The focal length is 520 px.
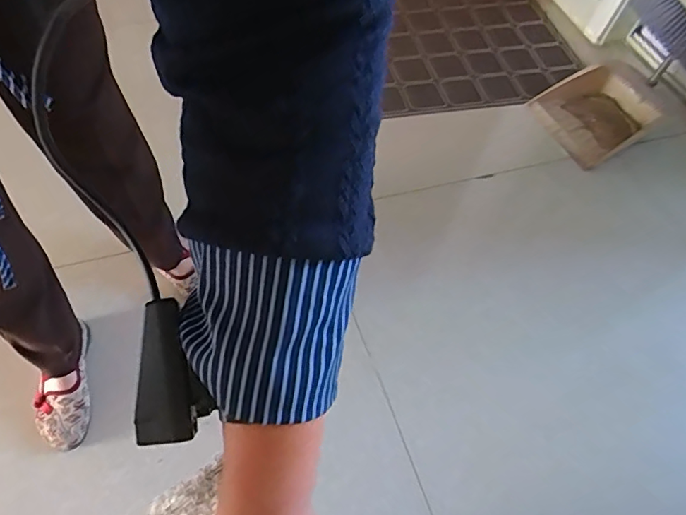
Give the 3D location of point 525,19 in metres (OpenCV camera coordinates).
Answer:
(0.559, -0.746, 1.720)

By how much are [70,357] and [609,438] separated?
3.101 feet

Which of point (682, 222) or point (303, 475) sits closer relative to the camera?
point (303, 475)

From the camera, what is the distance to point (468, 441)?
36.68 inches

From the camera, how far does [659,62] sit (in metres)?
1.46

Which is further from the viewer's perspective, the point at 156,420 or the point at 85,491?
the point at 85,491

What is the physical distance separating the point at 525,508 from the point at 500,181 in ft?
3.14

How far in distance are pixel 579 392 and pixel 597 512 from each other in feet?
0.66

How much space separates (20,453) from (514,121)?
1388mm

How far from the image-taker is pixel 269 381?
0.22m

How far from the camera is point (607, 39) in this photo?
1.62m

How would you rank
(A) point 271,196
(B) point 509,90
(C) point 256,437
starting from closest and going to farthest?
(A) point 271,196
(C) point 256,437
(B) point 509,90

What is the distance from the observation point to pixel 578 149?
1.35m

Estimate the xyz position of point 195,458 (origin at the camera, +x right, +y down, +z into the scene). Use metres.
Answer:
(-0.248, 0.332, 0.840)

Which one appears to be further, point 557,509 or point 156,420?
point 557,509

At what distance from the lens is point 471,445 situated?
36.59 inches

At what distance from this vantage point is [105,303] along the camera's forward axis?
0.96m

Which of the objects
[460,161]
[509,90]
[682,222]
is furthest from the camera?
[460,161]

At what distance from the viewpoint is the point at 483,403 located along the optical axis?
37.88 inches

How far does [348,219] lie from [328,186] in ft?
0.06

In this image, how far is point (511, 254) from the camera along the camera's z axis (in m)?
1.59

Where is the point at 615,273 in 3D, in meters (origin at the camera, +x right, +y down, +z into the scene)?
(0.664, 0.040, 1.384)
